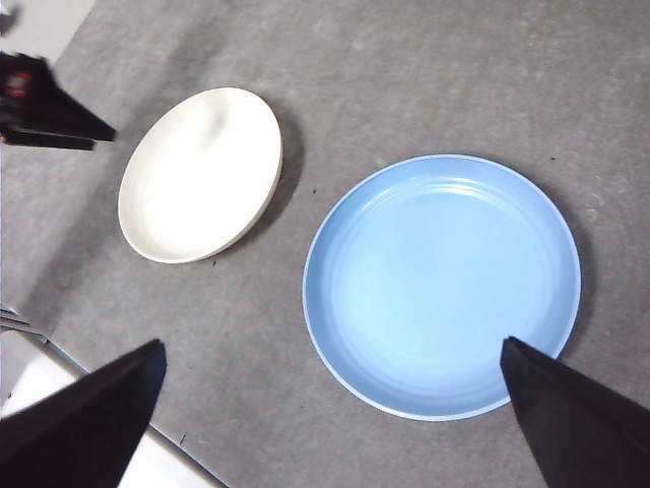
| which farther the spot at pixel [440, 98] vs the blue plate located at [441, 285] | the spot at pixel [440, 98] |
| farther of the spot at pixel [197, 325] and the white plate located at [198, 174] | the white plate located at [198, 174] |
| nearer item, the spot at pixel [387, 115] vs the spot at pixel [440, 354] | the spot at pixel [440, 354] |
| 3D distance between the blue plate located at [441, 285] and the spot at pixel [440, 354] | 5.2 cm |
